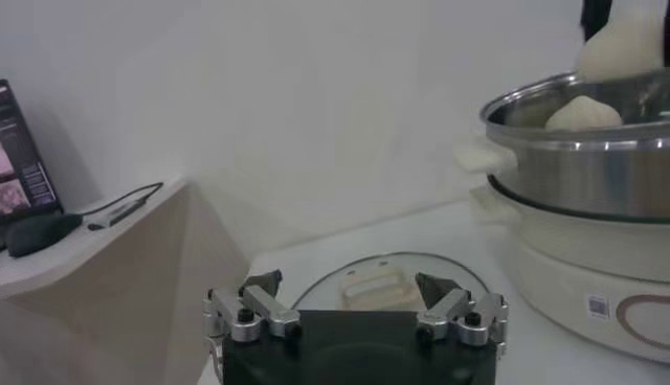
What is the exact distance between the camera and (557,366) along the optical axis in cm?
32.7

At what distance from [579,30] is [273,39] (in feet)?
1.677

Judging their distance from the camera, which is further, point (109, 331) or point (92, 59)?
point (109, 331)

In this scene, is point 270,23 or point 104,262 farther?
point 104,262

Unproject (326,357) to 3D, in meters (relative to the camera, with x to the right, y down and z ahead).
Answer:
(-0.004, 0.063, 0.134)

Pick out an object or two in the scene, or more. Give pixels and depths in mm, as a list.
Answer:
- steamer (586, 158): 258 mm
- cover (315, 297): 533 mm

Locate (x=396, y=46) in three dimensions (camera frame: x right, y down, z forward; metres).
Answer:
(0.102, -0.253, 0.588)

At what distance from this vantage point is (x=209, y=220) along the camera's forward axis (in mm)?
726

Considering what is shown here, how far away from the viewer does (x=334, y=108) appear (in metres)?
0.632

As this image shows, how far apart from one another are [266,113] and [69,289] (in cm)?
63.9

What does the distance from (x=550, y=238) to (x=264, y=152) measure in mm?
502

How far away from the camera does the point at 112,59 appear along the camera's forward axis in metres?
0.621

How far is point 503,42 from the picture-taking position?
0.575 m

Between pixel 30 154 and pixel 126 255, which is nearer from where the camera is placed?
pixel 30 154

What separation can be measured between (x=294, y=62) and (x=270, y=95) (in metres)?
0.074

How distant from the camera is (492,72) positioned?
23.42 inches

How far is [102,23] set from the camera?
0.600 meters

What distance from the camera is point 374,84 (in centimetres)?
61.3
